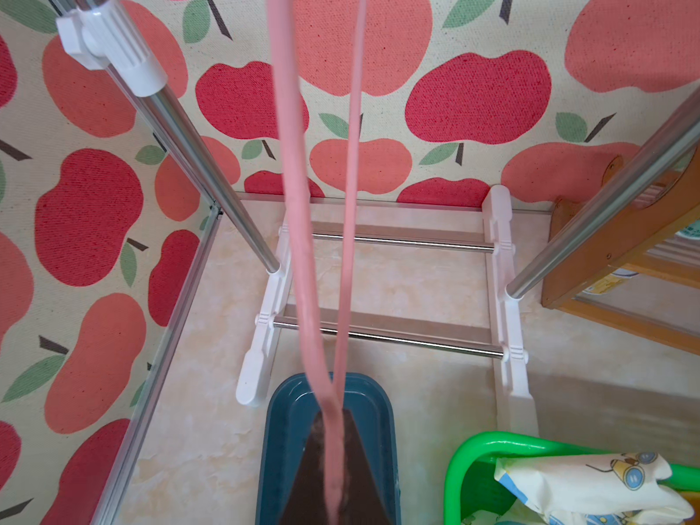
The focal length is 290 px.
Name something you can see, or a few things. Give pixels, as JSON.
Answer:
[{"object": "pink wire hanger", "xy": [294, 228]}]

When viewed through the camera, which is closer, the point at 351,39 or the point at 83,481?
the point at 351,39

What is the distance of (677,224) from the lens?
27.2 centimetres

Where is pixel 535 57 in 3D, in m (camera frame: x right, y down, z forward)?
(0.218, -0.227, 0.356)

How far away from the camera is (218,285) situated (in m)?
0.54

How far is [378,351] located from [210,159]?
34.9 centimetres

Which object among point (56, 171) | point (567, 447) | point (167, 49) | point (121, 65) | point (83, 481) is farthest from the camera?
point (83, 481)

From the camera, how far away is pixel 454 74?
0.38m

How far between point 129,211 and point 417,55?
47.4 centimetres

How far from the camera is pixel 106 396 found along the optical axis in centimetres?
44.4

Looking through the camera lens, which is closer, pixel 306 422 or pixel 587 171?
pixel 306 422

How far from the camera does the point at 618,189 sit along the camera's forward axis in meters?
0.24

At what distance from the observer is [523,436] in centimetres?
32.8

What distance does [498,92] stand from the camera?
0.40 m

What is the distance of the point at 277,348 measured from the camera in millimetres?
480

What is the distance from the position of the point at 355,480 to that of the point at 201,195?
0.67 metres

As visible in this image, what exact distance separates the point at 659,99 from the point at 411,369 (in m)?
0.46

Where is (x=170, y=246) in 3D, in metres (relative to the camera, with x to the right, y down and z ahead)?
(-0.347, -0.029, 0.543)
